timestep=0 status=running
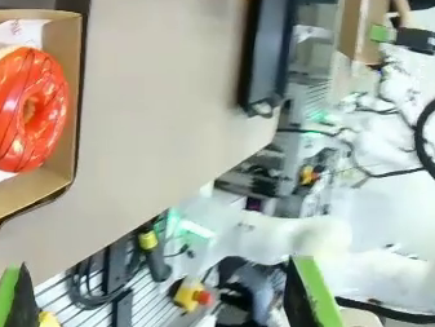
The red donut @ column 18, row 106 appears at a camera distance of 294 mm.
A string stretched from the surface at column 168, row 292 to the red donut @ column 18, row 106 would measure 933 mm.
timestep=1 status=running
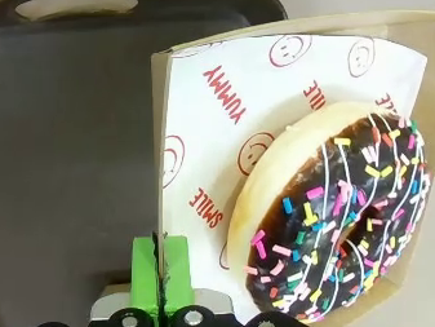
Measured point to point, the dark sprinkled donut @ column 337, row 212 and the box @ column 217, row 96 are 58 mm apart.
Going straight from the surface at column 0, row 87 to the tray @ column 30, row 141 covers 48 mm.
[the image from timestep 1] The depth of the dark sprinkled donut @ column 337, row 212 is 156 mm.
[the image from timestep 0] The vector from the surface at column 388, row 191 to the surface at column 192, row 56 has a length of 2960 mm.
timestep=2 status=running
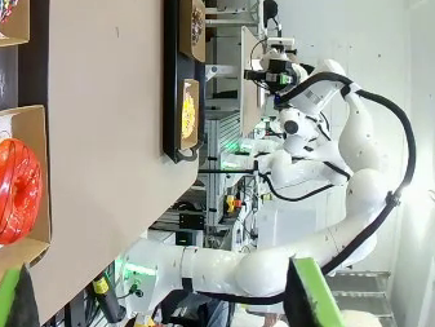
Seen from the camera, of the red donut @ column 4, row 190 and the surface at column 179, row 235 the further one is the surface at column 179, row 235.
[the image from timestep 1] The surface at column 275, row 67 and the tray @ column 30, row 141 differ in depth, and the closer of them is the surface at column 275, row 67.
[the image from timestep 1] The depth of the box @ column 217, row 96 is 139 mm.
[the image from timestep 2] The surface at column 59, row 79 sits 507 mm from the camera.
